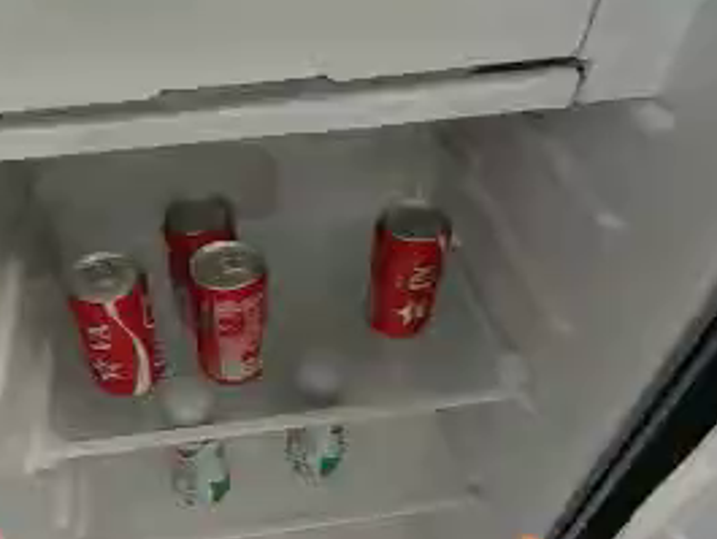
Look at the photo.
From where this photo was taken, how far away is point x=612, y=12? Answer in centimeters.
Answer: 34.6
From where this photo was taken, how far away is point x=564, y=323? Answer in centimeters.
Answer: 47.7
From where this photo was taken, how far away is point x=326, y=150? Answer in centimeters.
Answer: 66.1
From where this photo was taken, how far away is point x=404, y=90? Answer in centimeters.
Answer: 34.8
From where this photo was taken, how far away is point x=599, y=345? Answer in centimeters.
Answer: 44.1
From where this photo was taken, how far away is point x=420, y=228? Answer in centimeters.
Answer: 50.7
